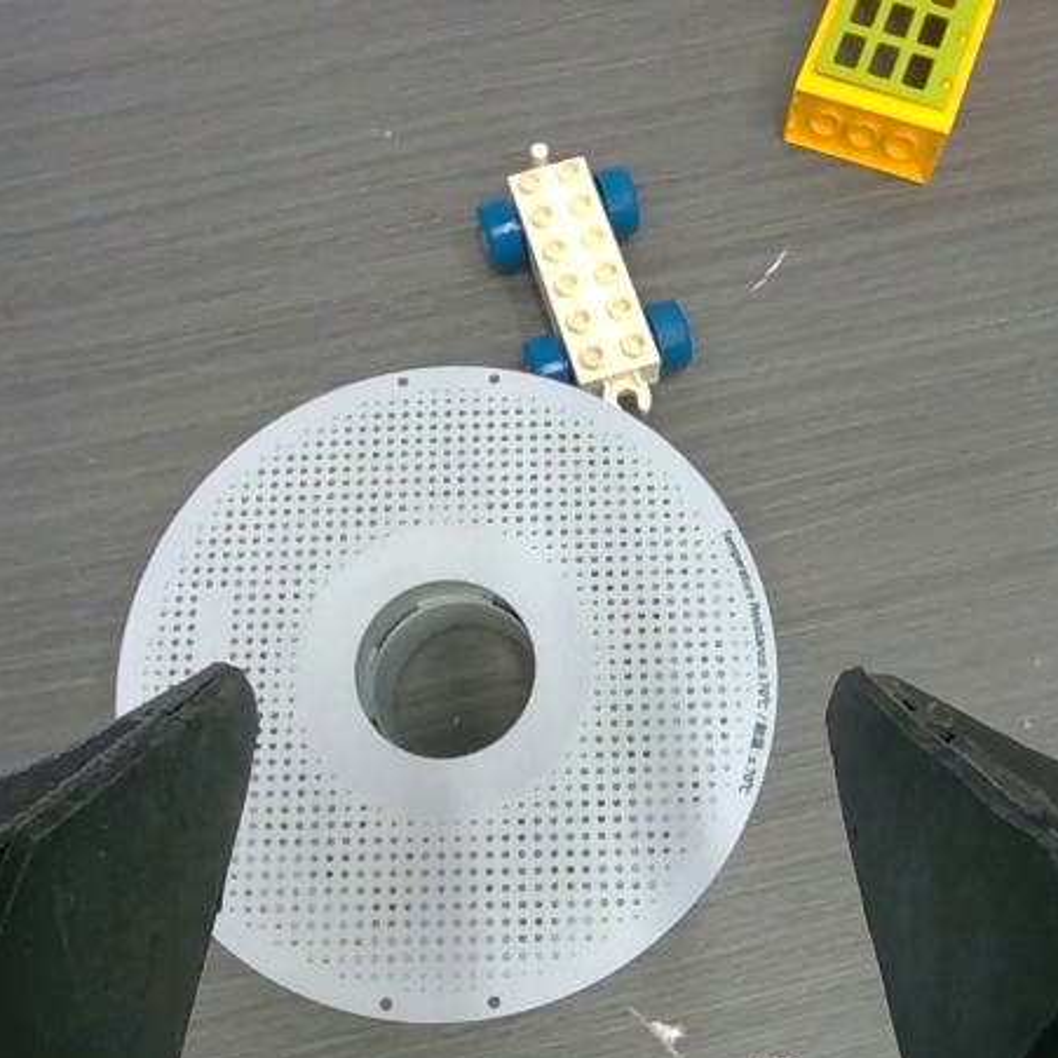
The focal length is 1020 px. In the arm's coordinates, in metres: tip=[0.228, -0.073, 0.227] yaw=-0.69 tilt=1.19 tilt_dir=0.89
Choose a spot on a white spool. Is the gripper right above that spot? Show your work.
White spool: pixel (456, 498)
Going straight down, the gripper lands at: (575, 792)
Gap right in the image ~ -0.037 m
Gap up in the image ~ 0.091 m
Image right, in the arm's axes = (cos(yaw), sin(yaw)) = (cos(-0.69), sin(-0.69)) = (0.771, -0.637)
Image up, in the arm's axes = (-sin(yaw), cos(yaw)) = (0.637, 0.771)
Move = gap right * image right + gap up * image up = -0.037 * (0.771, -0.637) + 0.091 * (0.637, 0.771) = (0.029, 0.094) m
New position = tip + move = (0.228, -0.073) + (0.029, 0.094) = (0.257, 0.021) m
Length of the move = sqrt(0.029**2 + 0.094**2) = 0.098 m
Lined up (within 0.02 m)? 0.098 >= 0.02, so no
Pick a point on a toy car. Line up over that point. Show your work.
Toy car: pixel (615, 341)
Going straight down, the gripper lands at: (575, 792)
Gap right in the image ~ 0.015 m
Gap up in the image ~ 0.167 m
Image right, in the arm's axes = (cos(yaw), sin(yaw)) = (cos(-0.69), sin(-0.69)) = (0.771, -0.637)
Image up, in the arm's axes = (-sin(yaw), cos(yaw)) = (0.637, 0.771)
Move = gap right * image right + gap up * image up = 0.015 * (0.771, -0.637) + 0.167 * (0.637, 0.771) = (0.118, 0.119) m
New position = tip + move = (0.228, -0.073) + (0.118, 0.119) = (0.346, 0.046) m
Length of the move = sqrt(0.118**2 + 0.119**2) = 0.168 m
Already lined up (within 0.02 m)? 0.168 >= 0.02, so no
